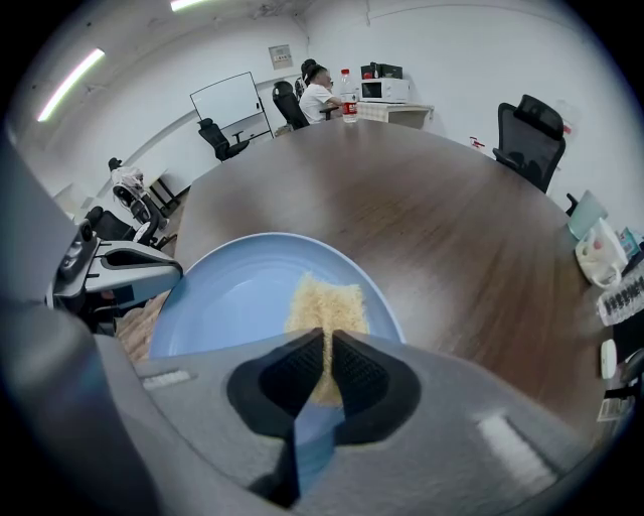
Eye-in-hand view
[request] What is the true 3D distance from the spot at (295, 213) to the spot at (397, 185)?
A: 45 millimeters
B: 170 millimeters
C: 87 millimeters
D: 23 millimeters
[reply] B
[request] What's the z-distance of the spot at (423, 229) from the camera?
A: 369 millimeters
B: 248 millimeters
C: 166 millimeters
[reply] C
[request] Work out how much farther the spot at (295, 213) lies from the camera than the spot at (383, 222) does.
A: 12 millimeters
B: 70 millimeters
C: 21 millimeters
D: 39 millimeters
[reply] D
[request] The spot at (400, 157) is further than the spot at (266, 327) by how much?
A: 241 millimeters
B: 93 millimeters
C: 150 millimeters
[reply] C
[request] Quick check: how far is the spot at (330, 183) from the spot at (266, 327)?
A: 338 millimeters
B: 236 millimeters
C: 485 millimeters
[reply] B
[request] depth of the spot at (330, 183)
A: 460 millimeters
B: 252 millimeters
[reply] B
[request] What's the range from the camera to the spot at (397, 185)?
A: 221 millimeters
B: 369 millimeters
C: 133 millimeters
[reply] A
